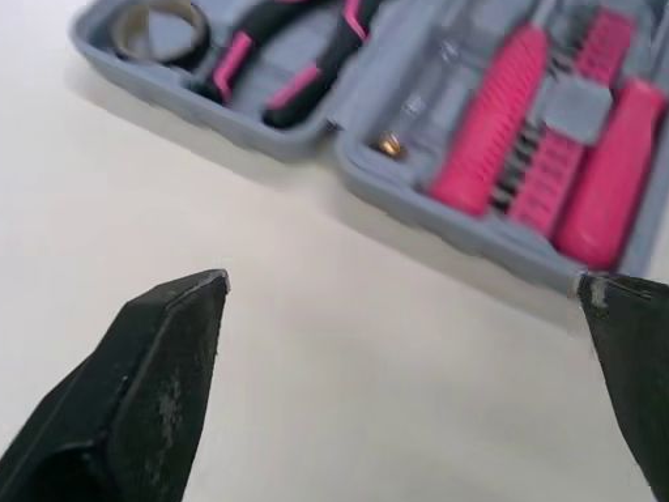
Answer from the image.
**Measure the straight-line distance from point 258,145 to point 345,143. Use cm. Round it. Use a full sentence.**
distance from point 258,145 to point 345,143 is roughly 4 centimetres

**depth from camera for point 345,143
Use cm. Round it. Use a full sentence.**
Relative to the camera, point 345,143 sits at a depth of 19 centimetres.

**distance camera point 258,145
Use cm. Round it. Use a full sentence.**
The camera's distance to point 258,145 comes out to 20 centimetres.

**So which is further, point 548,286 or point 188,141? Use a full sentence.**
Of point 548,286 and point 188,141, the one farther from the camera is point 188,141.

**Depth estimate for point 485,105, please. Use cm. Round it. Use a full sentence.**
From the viewpoint of this photo, point 485,105 is 20 centimetres away.

